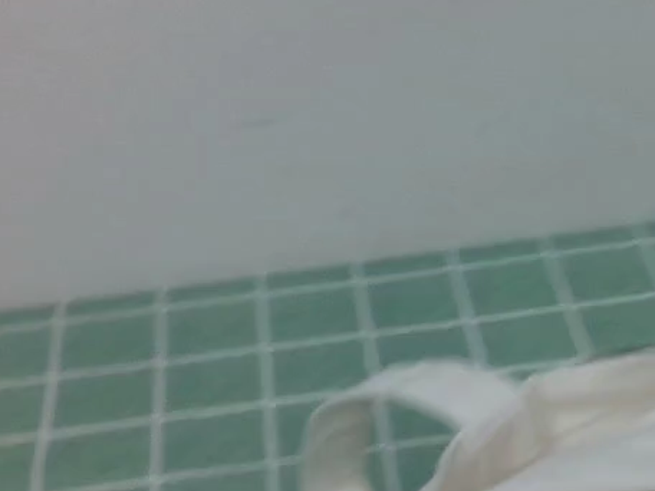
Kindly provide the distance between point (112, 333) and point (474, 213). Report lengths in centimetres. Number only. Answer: 18.2
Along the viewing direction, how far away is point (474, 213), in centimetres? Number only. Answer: 63.7
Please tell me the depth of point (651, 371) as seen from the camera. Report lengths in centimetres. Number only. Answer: 37.3
